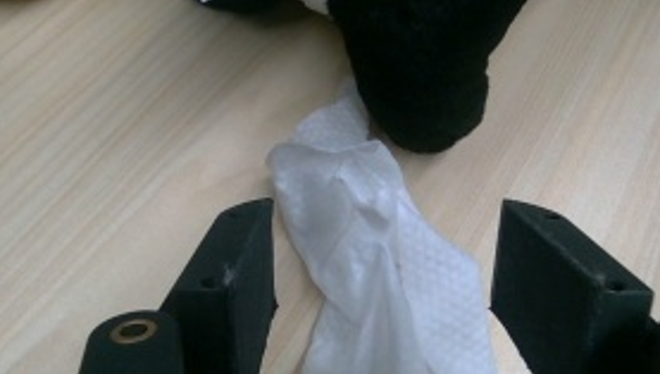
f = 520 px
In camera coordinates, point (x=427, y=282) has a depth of 18.0 cm.
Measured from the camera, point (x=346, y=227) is 18.5 cm away.
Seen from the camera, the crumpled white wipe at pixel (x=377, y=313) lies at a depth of 17.5 cm.
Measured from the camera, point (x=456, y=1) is 15.4 cm away.
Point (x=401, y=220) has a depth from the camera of 18.8 cm.
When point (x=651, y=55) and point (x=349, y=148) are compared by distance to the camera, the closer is point (x=349, y=148).
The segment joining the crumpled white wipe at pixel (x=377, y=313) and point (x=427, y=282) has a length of 2.1 cm.
